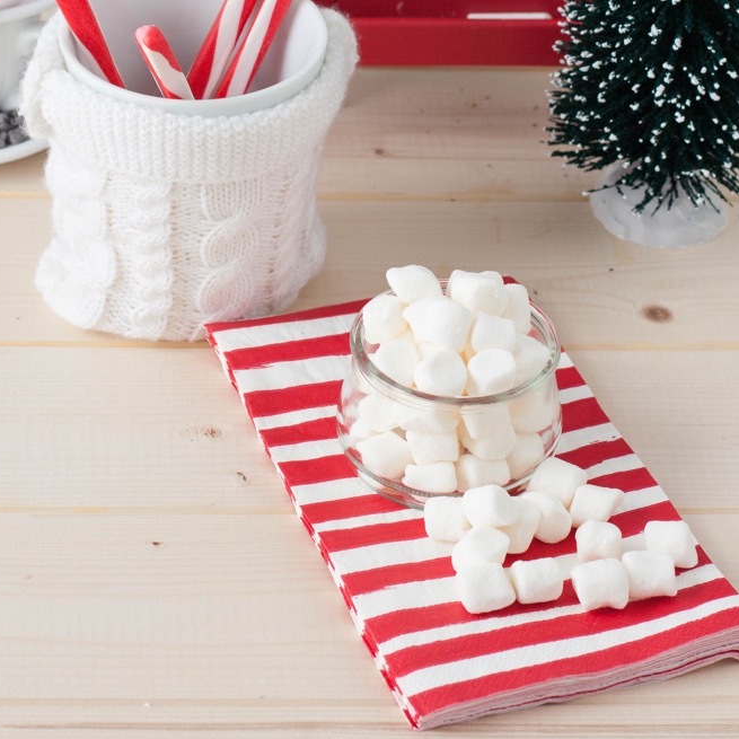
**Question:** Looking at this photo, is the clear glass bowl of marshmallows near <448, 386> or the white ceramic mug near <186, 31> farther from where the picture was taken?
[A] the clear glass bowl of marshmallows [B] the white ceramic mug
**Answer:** B

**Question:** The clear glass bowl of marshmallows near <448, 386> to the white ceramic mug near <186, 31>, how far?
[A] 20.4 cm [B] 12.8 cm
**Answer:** A

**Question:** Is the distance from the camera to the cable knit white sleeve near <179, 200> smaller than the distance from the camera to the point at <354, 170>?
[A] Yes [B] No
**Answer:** A

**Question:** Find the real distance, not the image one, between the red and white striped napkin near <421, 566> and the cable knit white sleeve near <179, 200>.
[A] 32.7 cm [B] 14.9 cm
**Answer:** B

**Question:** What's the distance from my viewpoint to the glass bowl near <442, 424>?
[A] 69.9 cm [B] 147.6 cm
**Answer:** A

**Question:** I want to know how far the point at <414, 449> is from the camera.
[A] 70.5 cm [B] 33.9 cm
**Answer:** A

